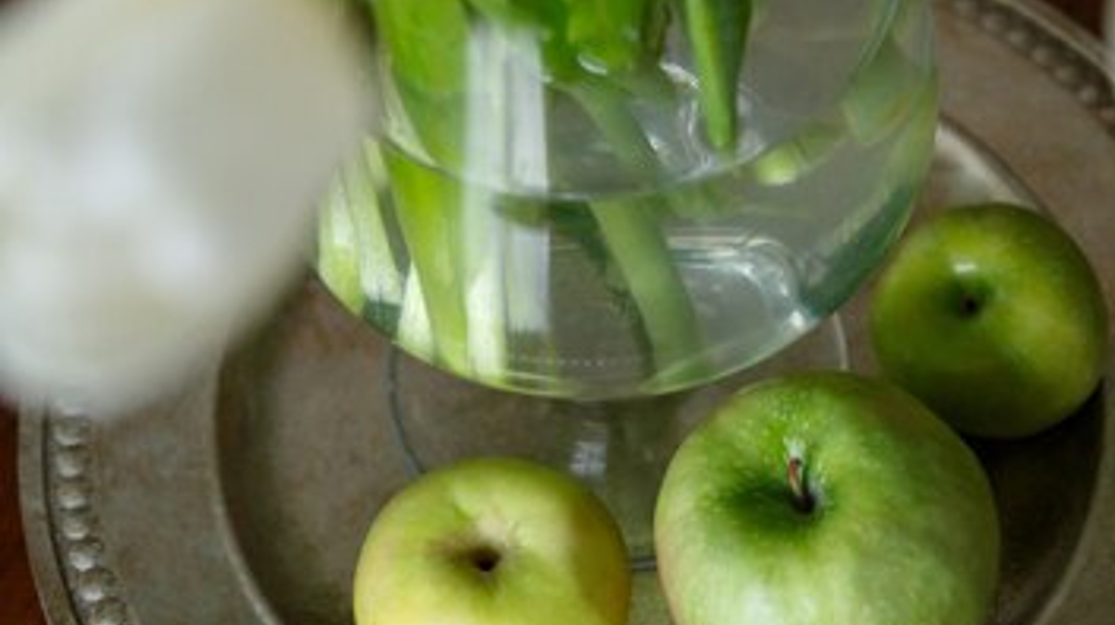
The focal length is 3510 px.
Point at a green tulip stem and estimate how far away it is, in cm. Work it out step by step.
Position in the image: (642, 238)
Edges: (598, 86), (683, 358)
Span in pixels = √((683 − 598)² + (358 − 86)²) = 285 px
Real span ≈ 6.4 cm
Distance = focal length × real span ÷ span in pixels = 3510 × 6.4 ÷ 285 = 78.8 cm
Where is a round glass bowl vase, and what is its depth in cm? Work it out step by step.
Position in the image: (642, 184)
Edges: (371, 323), (927, 45)
Span in pixels = √((927 − 371)² + (323 − 45)²) = 622 px
Real span ≈ 14.2 cm
Distance = focal length × real span ÷ span in pixels = 3510 × 14.2 ÷ 622 = 80.1 cm
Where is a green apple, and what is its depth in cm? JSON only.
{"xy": [825, 547], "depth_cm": 77.8}
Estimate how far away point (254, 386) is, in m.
0.89
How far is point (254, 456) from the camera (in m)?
0.87
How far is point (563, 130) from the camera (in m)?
0.78
